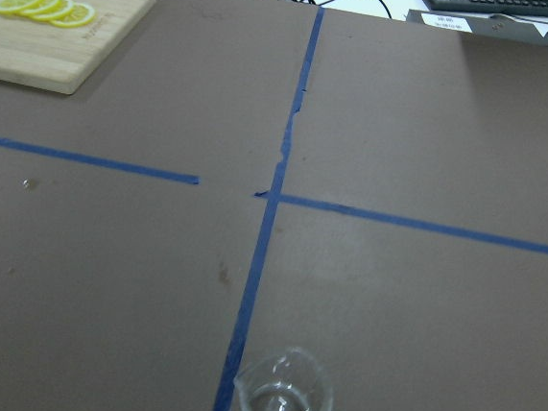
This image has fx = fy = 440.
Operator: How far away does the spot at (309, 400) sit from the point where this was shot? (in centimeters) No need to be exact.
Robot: approx. 29 centimeters
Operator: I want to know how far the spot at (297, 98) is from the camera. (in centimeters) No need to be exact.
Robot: approx. 51 centimeters
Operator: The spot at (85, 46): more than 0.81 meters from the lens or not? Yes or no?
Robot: no
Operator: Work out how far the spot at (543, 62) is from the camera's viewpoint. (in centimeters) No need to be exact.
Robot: approx. 62 centimeters
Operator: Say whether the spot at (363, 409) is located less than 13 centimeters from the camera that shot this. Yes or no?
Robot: no
